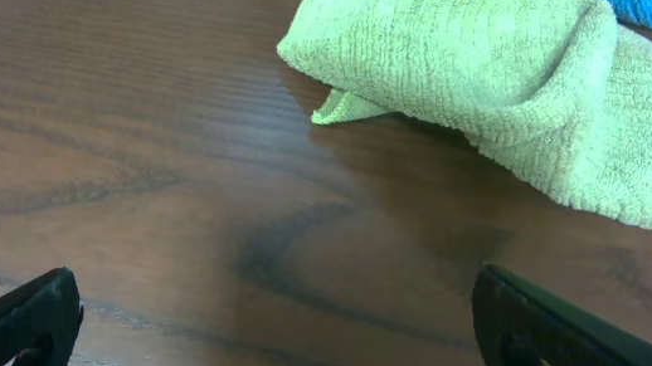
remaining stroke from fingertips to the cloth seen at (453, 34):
118 mm
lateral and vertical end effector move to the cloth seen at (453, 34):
83 mm right; 42 mm up
